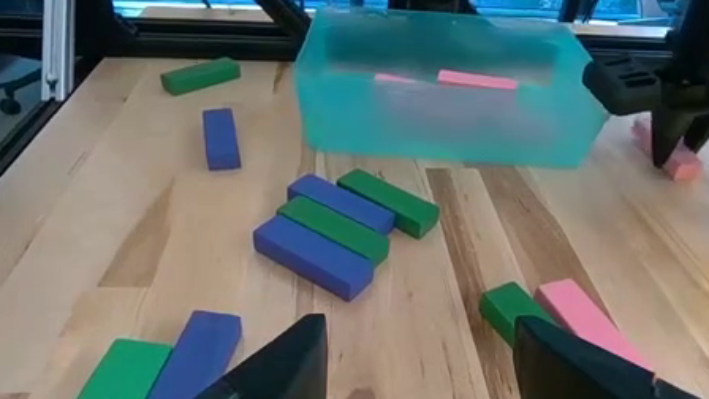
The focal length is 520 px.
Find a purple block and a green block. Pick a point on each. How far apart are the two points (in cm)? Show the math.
Purple block: pixel (211, 334), depth ≈ 25.5 cm
Green block: pixel (415, 212), depth ≈ 34.7 cm
Offset across the image ≈ 12.6 cm
Depth offset = 34.7 - 25.5 = 9.2 cm
Distance = √(offset across the image² + depth offset²) = √(12.6² + 9.2²) = 15.6 cm
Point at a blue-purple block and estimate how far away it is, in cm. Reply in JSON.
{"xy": [320, 190], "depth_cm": 35.6}
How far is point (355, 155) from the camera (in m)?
0.425
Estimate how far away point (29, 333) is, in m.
0.267
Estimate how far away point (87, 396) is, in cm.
22.5
